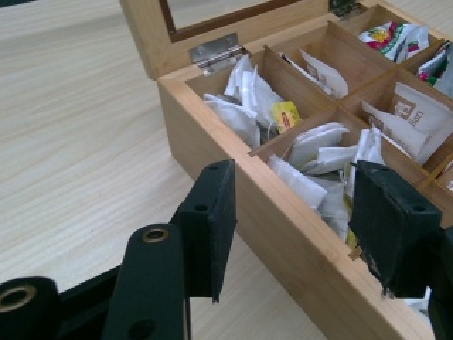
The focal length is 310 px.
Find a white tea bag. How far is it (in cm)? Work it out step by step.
Position in the image: (309, 190)
Opposite edges: (267, 163), (322, 201)
Size in pixels = √((322 - 267)² + (201 - 163)²) = 67 px
Real size ≈ 3.7 cm
Depth = focal length · real size / size in pixels = 310 · 3.7 / 67 = 17.1 cm
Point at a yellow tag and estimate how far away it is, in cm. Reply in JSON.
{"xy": [286, 115], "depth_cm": 20.0}
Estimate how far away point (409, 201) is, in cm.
7.8
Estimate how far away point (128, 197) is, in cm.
22.0
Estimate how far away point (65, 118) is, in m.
0.256
